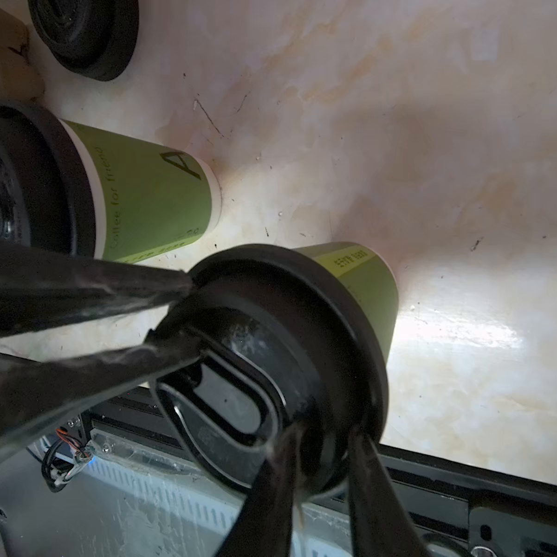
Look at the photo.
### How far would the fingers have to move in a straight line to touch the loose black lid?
The loose black lid lies roughly 11.6 in from the fingertips.

